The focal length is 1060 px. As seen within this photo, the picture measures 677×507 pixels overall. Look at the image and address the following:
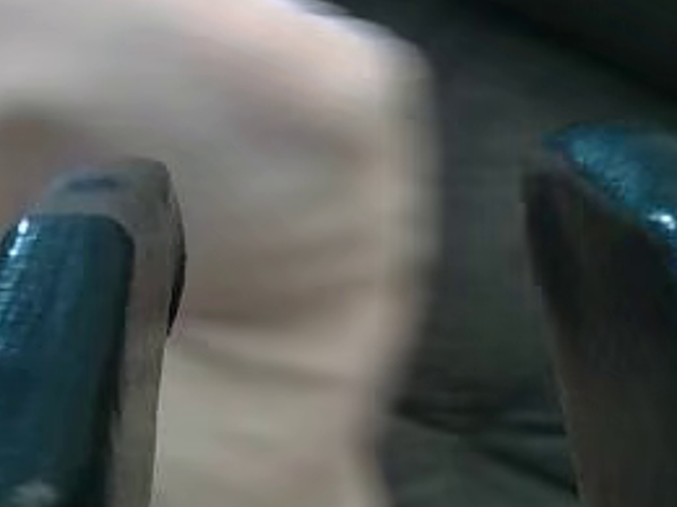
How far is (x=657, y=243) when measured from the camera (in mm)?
73

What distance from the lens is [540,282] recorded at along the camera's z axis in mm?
100

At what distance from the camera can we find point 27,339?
6.1cm

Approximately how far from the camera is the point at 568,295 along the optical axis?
0.090m

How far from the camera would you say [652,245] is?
73 millimetres

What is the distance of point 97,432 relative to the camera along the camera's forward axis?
58 mm

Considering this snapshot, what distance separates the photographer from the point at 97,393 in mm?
59

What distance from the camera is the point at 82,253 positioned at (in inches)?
2.74

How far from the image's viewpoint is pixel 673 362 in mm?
69
